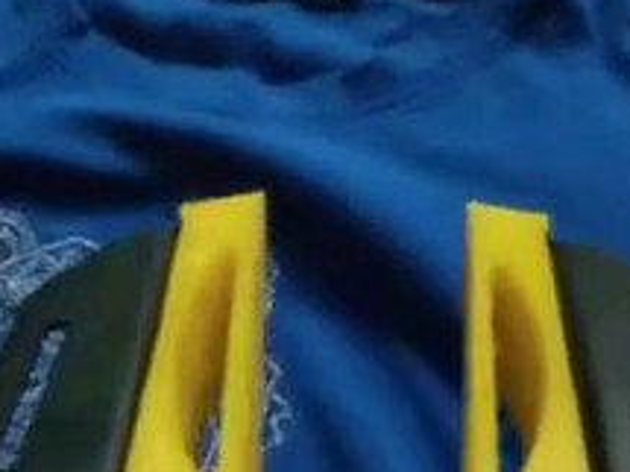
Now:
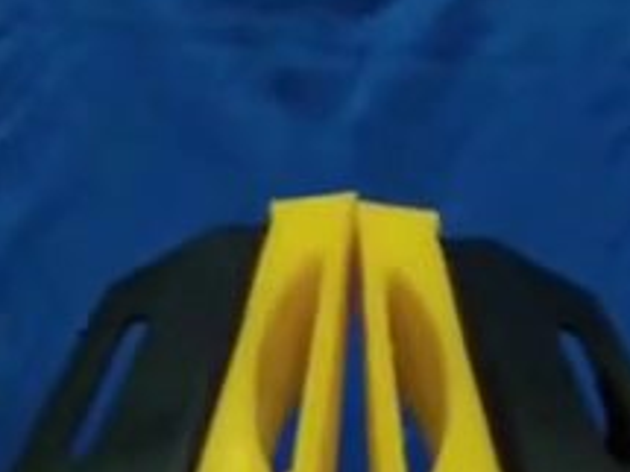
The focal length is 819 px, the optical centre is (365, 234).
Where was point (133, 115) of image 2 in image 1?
out of view
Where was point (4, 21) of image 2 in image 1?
out of view
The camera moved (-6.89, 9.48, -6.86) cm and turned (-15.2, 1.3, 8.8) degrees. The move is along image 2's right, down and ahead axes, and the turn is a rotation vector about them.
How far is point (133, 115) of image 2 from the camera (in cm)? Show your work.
Same point in image 1: out of view, so can't triangulate
Depth by eye ≈ 31.7 cm
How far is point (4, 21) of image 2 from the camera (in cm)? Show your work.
Same point in image 1: out of view, so can't triangulate
Depth by eye ≈ 33.3 cm
